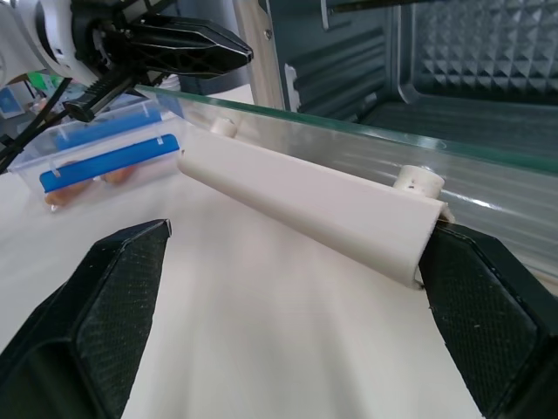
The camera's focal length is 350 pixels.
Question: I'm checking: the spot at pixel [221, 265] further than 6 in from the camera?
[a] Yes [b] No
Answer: a

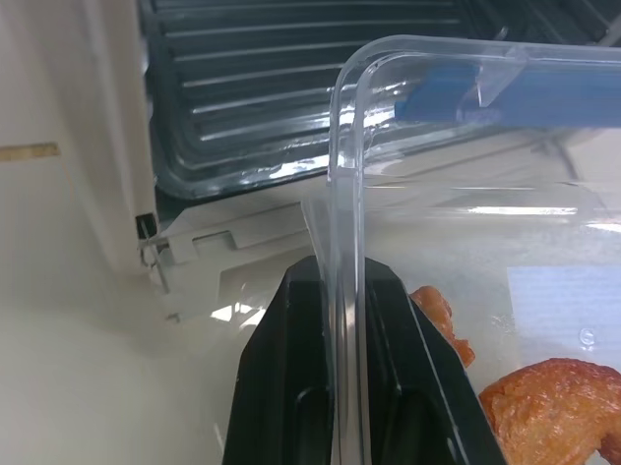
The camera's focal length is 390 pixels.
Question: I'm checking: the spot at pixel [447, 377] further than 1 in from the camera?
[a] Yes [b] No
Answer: a

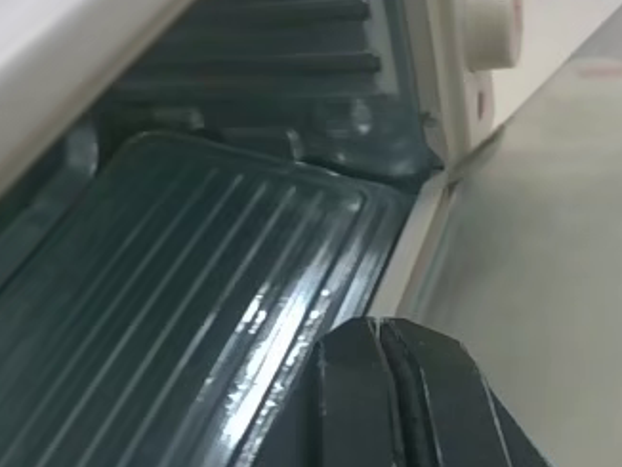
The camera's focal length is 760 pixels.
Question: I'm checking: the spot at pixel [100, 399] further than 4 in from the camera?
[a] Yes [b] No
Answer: a

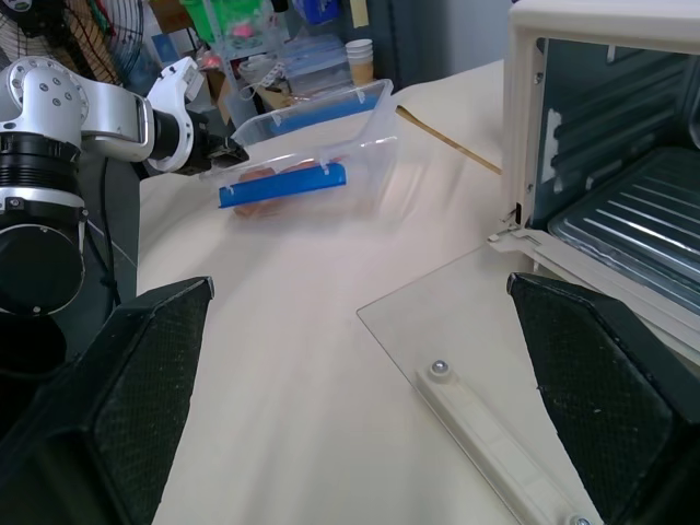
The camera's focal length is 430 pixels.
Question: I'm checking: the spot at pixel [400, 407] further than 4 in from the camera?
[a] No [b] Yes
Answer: b

